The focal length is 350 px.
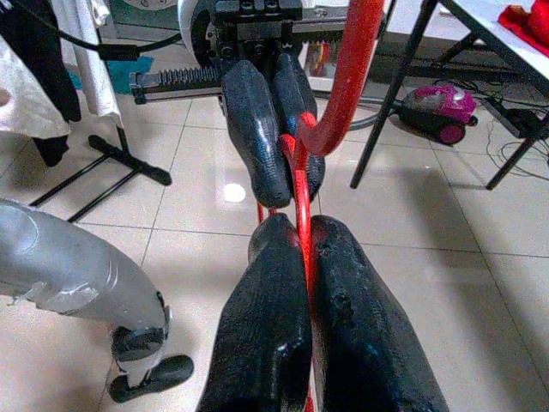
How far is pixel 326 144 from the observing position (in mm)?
66

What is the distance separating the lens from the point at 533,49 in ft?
2.003

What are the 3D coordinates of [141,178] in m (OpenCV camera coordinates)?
(-0.483, -0.085, 1.246)

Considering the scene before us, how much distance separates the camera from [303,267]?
72 millimetres

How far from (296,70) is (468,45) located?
2.995 ft

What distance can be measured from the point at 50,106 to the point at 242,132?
851 mm

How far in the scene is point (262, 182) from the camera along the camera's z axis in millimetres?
113

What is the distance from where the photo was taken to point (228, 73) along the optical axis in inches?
5.34

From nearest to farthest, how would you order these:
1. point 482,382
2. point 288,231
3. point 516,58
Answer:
point 288,231
point 516,58
point 482,382

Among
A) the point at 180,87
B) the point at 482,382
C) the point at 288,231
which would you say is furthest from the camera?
the point at 482,382

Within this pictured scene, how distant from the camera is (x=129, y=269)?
44.6 cm

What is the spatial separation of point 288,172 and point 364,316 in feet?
0.201

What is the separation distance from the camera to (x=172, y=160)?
1325 millimetres

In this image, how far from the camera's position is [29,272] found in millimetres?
332

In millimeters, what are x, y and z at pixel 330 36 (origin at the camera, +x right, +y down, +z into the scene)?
(25, -74, 155)

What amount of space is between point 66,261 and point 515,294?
1252mm

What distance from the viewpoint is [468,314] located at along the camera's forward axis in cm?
103.3

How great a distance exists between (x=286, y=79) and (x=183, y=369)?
779 millimetres

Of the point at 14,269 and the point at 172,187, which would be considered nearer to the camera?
the point at 14,269

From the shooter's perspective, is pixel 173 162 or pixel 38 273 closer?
pixel 38 273

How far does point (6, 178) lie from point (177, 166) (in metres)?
0.565

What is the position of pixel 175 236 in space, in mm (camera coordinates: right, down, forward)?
(-313, 109, 1080)

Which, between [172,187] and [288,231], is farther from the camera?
[172,187]
